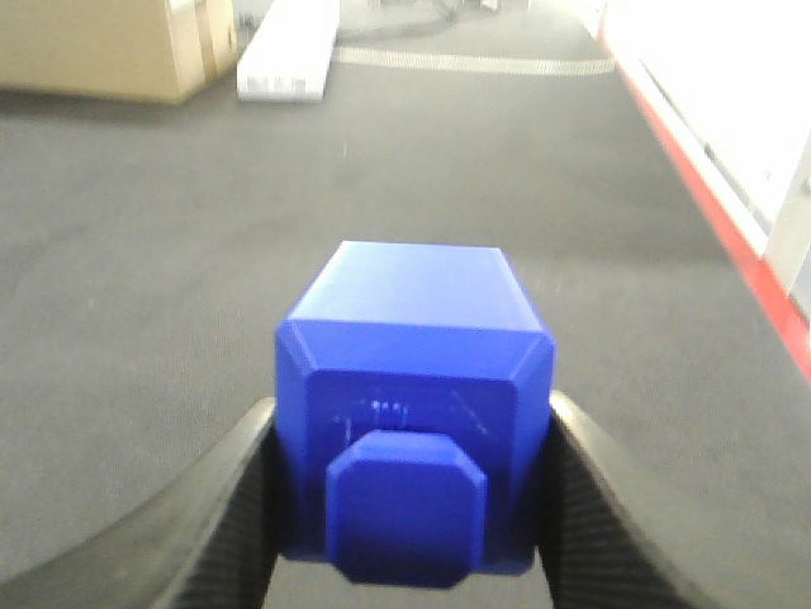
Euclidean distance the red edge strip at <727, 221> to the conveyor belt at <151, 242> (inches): 25.2
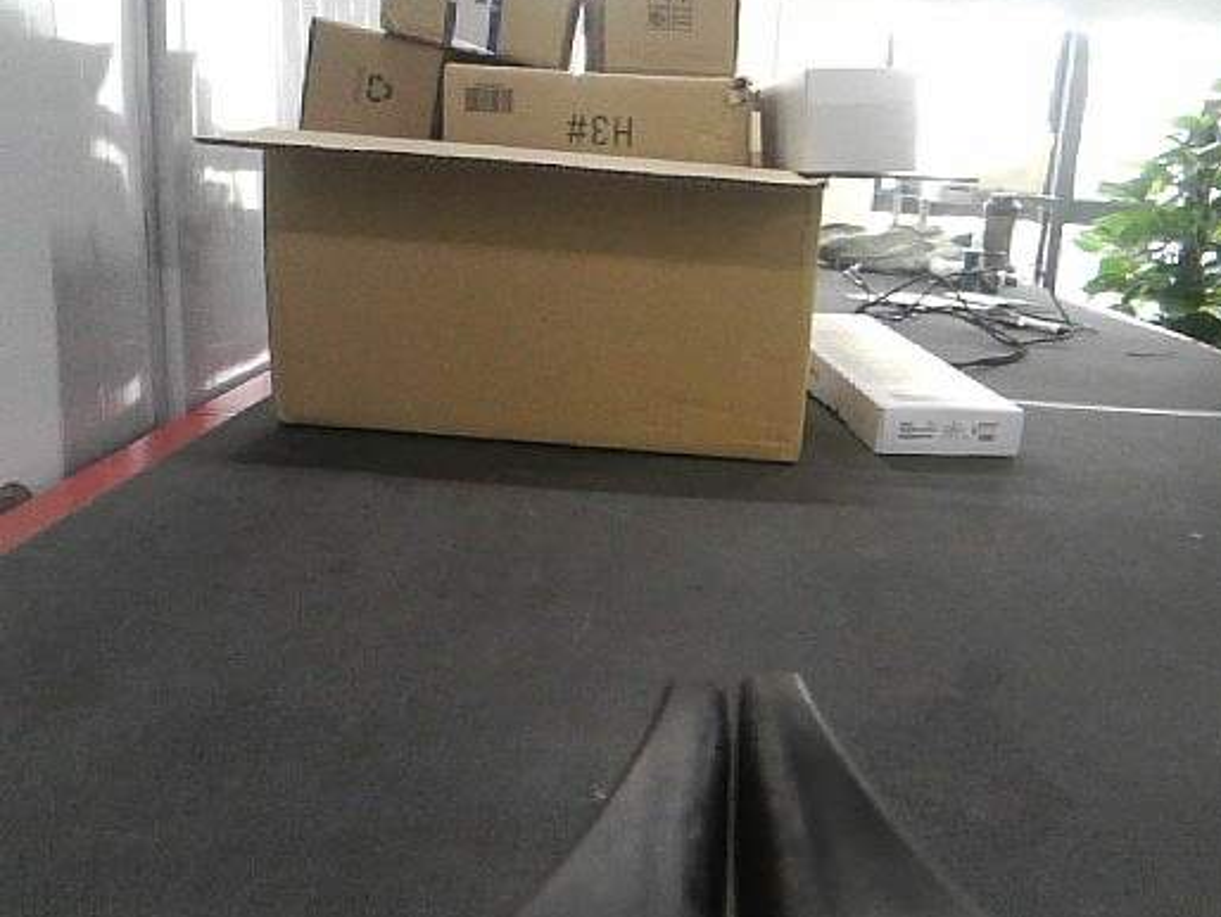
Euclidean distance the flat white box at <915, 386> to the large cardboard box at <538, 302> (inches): 15.3
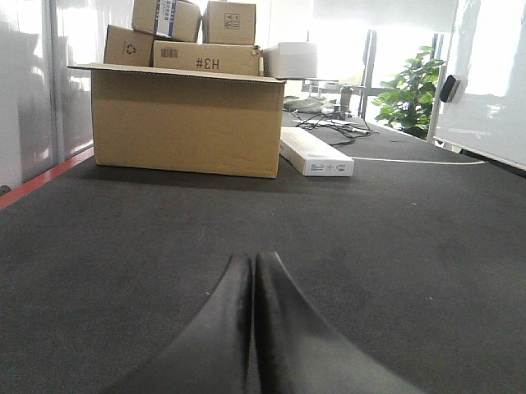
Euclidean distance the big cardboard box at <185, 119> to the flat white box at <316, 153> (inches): 14.9
